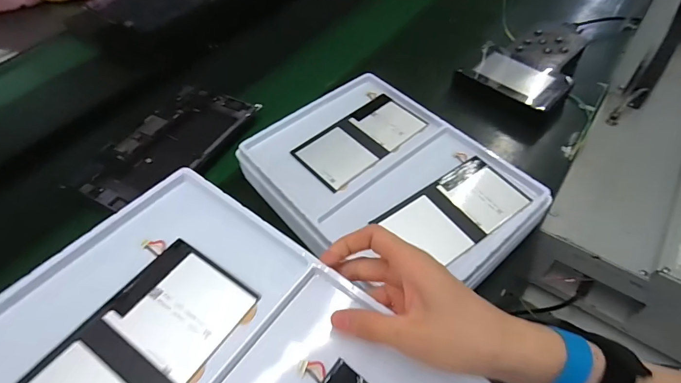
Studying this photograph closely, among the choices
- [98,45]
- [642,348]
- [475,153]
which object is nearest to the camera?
[475,153]

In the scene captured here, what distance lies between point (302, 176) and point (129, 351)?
26.6 centimetres

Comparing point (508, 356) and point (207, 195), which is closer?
point (508, 356)

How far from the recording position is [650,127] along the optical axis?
24.50 inches

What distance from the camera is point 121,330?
10.79 inches

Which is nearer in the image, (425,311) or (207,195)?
(425,311)

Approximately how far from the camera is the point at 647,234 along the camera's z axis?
495mm

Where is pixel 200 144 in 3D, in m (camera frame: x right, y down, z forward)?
(-0.209, -0.070, 0.575)

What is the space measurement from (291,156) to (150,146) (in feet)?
0.776

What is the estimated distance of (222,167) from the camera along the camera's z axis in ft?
1.798

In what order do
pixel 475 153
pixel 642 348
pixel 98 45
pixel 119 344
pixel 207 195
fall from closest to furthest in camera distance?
1. pixel 119 344
2. pixel 207 195
3. pixel 475 153
4. pixel 642 348
5. pixel 98 45

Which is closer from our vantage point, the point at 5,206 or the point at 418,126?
the point at 418,126

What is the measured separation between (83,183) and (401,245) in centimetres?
48.6

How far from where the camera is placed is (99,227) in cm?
31.5

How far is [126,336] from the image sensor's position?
0.892 feet

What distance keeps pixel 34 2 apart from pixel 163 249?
104.0 centimetres

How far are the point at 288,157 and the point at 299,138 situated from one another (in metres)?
0.036

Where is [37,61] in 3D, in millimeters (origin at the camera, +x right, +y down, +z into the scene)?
(-661, -284, 855)

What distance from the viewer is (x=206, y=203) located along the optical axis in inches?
13.55

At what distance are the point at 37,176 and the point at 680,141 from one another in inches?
40.25

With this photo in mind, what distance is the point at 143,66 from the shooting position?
2.527ft

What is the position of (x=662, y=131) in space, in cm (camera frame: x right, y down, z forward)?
(52.8, -9.7, 60.8)

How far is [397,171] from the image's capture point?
47.8 centimetres
